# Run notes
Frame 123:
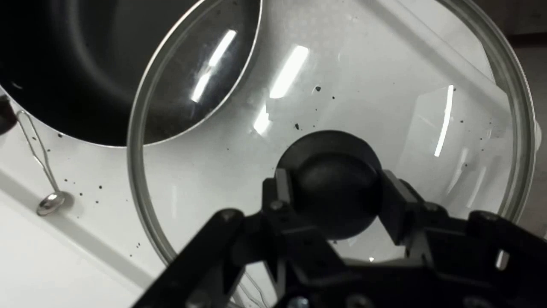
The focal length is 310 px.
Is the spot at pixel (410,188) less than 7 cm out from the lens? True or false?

false

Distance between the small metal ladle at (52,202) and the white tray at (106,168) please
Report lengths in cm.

8.4 cm

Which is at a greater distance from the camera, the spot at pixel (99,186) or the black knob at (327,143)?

the spot at pixel (99,186)

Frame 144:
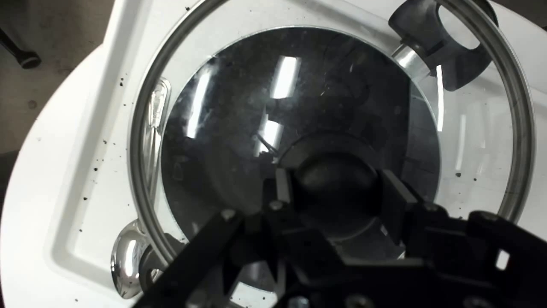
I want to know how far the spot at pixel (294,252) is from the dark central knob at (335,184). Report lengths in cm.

6.3 cm

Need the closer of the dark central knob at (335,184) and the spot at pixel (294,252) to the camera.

the spot at pixel (294,252)

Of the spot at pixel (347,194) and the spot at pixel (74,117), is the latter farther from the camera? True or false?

true

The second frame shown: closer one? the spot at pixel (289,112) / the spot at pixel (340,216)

the spot at pixel (340,216)

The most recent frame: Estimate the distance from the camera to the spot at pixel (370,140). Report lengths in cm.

20.3 cm

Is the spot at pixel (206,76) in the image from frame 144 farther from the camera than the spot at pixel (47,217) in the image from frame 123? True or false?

false

